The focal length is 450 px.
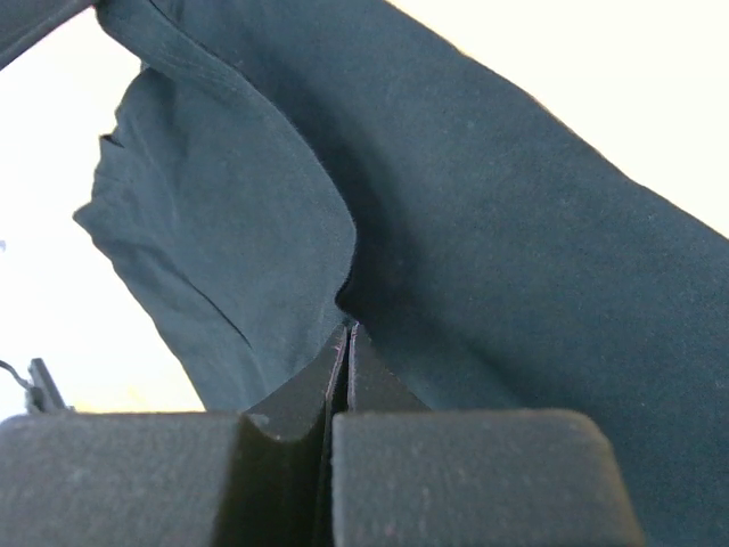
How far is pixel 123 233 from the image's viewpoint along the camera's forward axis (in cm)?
30.1

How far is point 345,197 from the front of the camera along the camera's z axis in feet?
0.633

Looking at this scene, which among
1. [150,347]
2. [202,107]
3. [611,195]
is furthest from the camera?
[150,347]

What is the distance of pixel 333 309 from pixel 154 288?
0.506ft

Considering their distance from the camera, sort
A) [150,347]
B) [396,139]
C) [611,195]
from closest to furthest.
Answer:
[611,195] < [396,139] < [150,347]

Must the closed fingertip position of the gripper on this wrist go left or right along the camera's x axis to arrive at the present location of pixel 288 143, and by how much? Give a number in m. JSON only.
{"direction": "left", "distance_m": 0.029}

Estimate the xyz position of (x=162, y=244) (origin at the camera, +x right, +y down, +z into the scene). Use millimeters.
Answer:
(-128, -20, 277)

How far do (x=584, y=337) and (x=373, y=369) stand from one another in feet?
0.250

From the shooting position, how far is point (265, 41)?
212 mm

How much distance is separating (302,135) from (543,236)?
10.8cm

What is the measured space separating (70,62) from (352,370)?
412 millimetres

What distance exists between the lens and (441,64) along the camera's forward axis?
0.514 feet

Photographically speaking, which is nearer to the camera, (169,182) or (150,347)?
(169,182)

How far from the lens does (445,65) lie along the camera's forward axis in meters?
0.156

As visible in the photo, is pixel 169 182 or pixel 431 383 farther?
pixel 169 182

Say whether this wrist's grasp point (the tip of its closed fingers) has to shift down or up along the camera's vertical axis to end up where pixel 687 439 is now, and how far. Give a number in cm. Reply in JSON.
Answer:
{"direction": "down", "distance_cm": 2.7}

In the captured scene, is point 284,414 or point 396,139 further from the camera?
point 396,139

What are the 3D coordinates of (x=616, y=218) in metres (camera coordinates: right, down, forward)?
(0.072, -0.017, 0.129)

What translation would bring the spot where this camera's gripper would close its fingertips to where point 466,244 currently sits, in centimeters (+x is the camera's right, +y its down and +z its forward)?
(4.1, -3.1, 1.2)

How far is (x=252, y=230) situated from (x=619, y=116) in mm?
164

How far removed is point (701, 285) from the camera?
0.119m

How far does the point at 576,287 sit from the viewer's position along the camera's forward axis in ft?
0.458

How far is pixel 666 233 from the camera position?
122 mm

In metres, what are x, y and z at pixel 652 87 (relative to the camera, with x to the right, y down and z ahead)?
(0.083, -0.055, 0.128)

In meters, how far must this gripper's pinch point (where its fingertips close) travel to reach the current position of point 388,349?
0.039

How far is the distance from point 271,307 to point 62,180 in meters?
0.313

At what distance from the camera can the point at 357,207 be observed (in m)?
0.190
